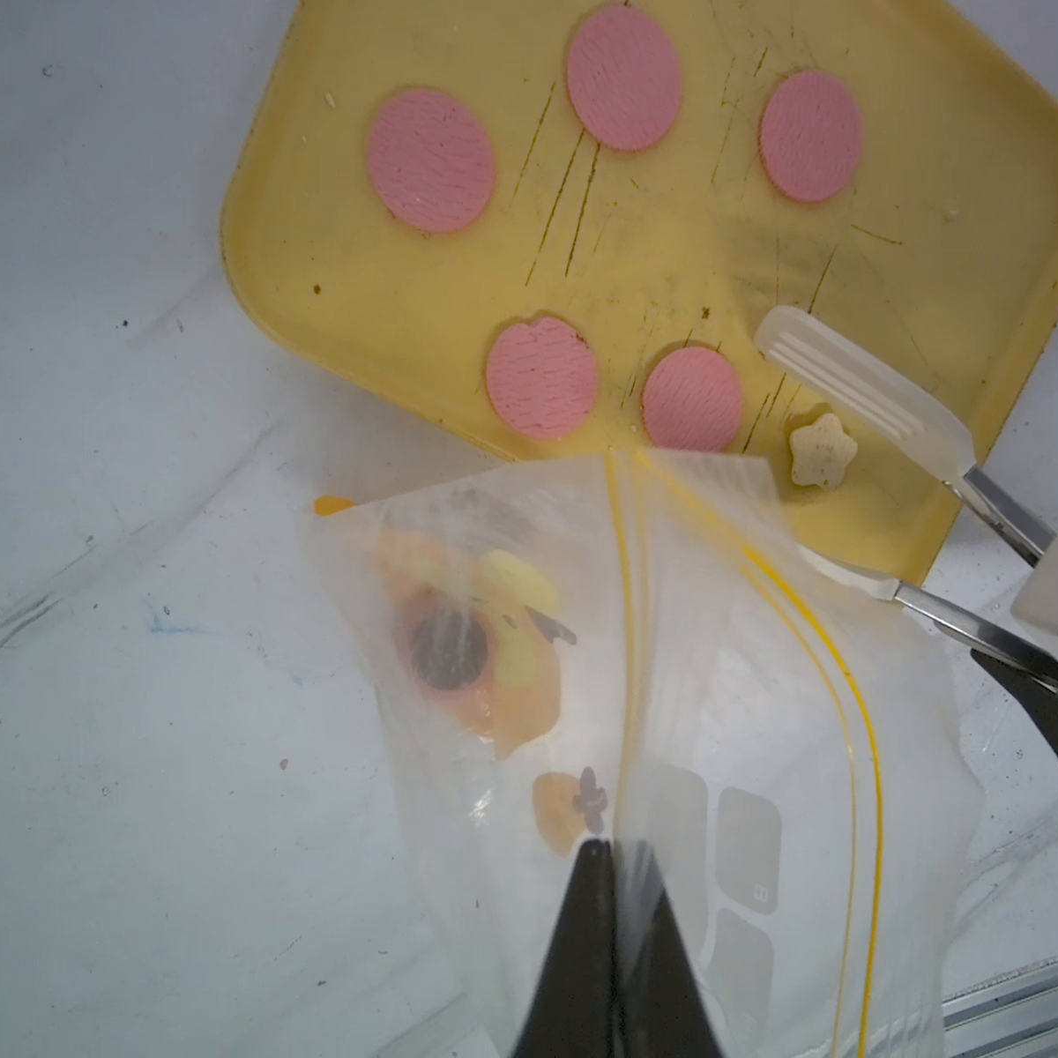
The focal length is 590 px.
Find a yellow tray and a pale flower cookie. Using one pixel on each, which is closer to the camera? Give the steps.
Yellow tray: at (655, 244), depth ~ 22.6 cm
Pale flower cookie: at (819, 443), depth ~ 25.4 cm
Comparison: 22.6 < 25.4
Answer: yellow tray
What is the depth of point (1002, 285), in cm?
25.9
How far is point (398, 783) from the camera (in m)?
0.250
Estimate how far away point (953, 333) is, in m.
0.259
